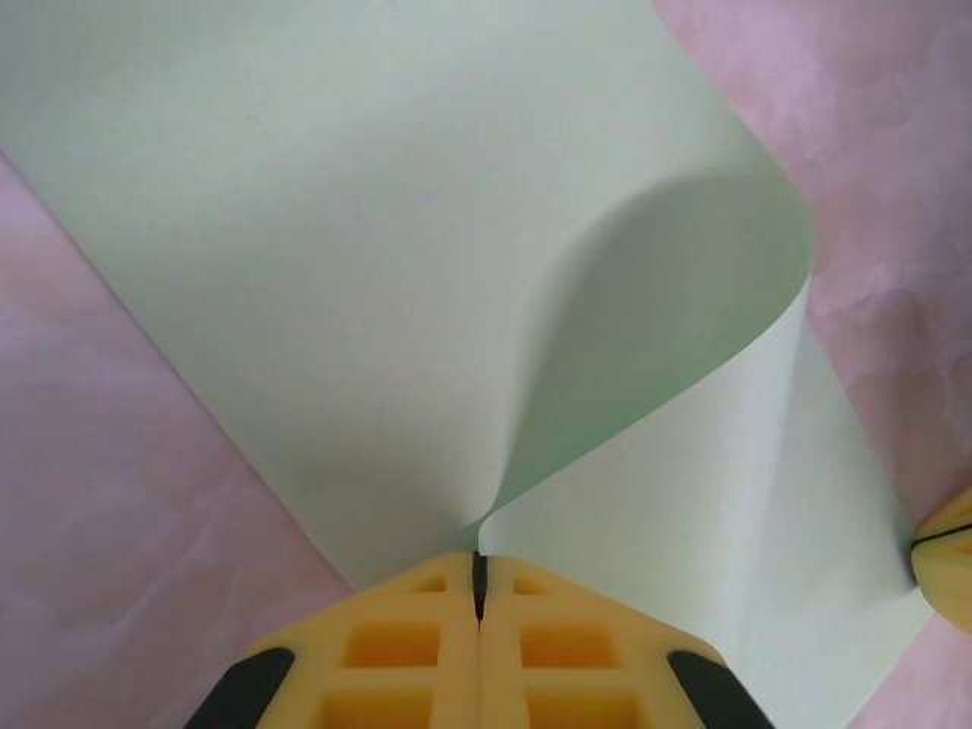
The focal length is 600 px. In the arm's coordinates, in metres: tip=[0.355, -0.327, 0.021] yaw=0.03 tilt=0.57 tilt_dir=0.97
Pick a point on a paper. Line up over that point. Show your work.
Paper: at (450, 249)
Where the gripper would land: (470, 577)
Offset right in the image ≈ -0.004 m
Offset up in the image ≈ 0.053 m
Image right, in the arm's axes = (cos(yaw), sin(yaw)) = (cos(0.03), sin(0.03)) = (1.000, 0.030)
Image up, in the arm's axes = (-sin(yaw), cos(yaw)) = (-0.030, 1.000)
Move = offset right × image right + offset up × image up = -0.004 × (1.000, 0.030) + 0.053 × (-0.030, 1.000) = (-0.006, 0.053) m
Target = tip + move = (0.355, -0.327) + (-0.006, 0.053) = (0.349, -0.274) m
Length of the move = √((-0.006)² + 0.053²) = 0.053 m
Lined up already (within 0.02 m)? 0.053 ≥ 0.02, so no
